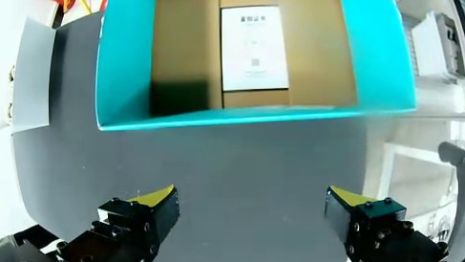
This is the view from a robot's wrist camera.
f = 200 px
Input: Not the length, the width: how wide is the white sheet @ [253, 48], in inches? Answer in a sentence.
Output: In reality, the white sheet @ [253, 48] is 4.5 in wide.
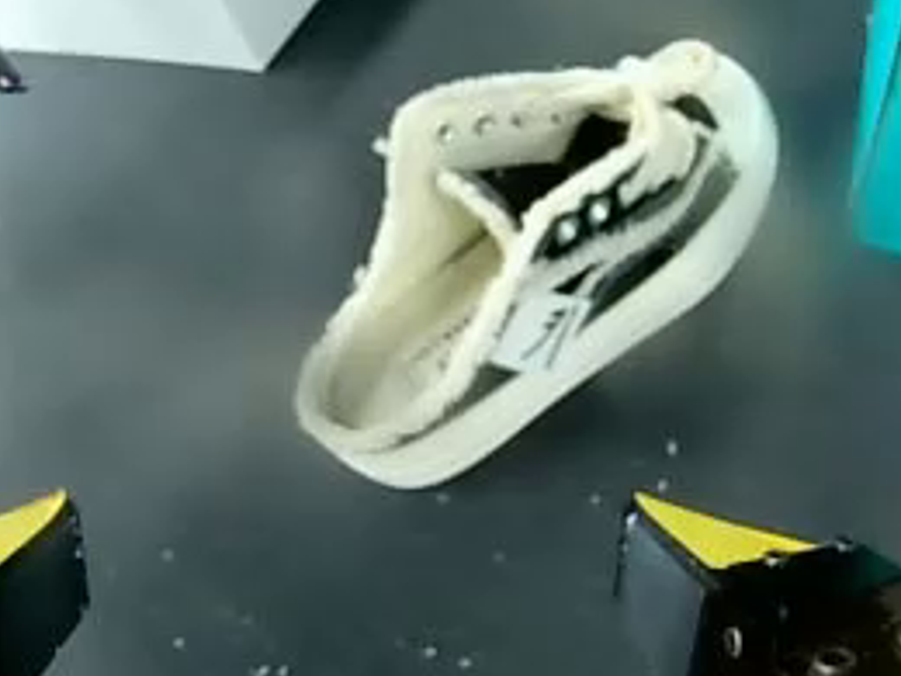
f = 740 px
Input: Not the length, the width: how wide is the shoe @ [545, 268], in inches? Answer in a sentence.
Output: In reality, the shoe @ [545, 268] is 5.4 in wide.
